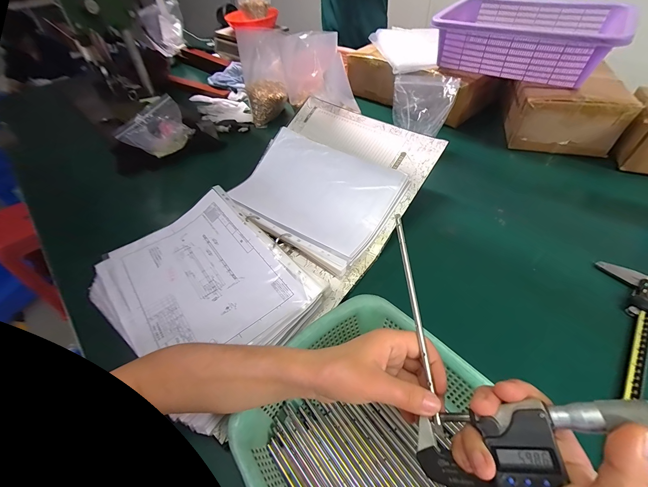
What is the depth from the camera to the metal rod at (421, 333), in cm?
25.4
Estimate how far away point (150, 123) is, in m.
0.662
